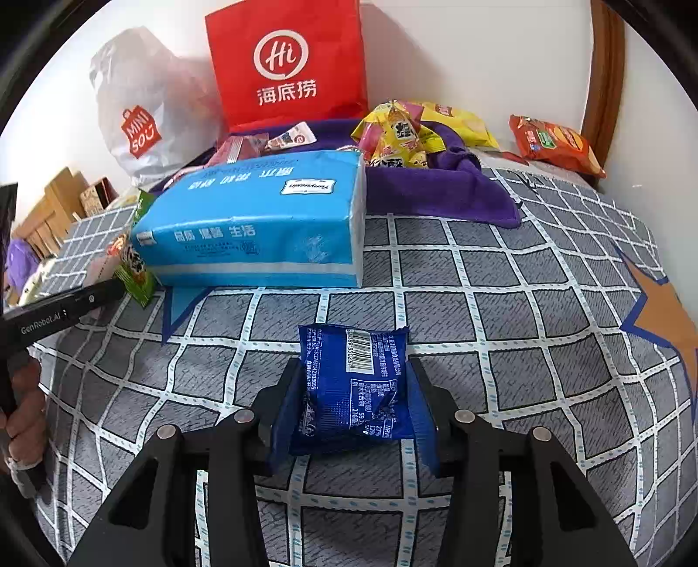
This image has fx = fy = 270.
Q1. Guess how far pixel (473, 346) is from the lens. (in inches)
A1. Somewhere near 5.0 inches.

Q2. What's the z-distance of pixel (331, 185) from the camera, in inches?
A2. 5.1 inches from the camera.

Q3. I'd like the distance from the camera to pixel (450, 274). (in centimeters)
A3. Estimated at 16.1 centimeters.

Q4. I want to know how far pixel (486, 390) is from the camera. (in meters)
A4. 0.111 meters from the camera.

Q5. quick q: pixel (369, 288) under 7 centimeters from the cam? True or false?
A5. False.

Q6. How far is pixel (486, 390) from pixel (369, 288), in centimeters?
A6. Around 8.6 centimeters, point to point.

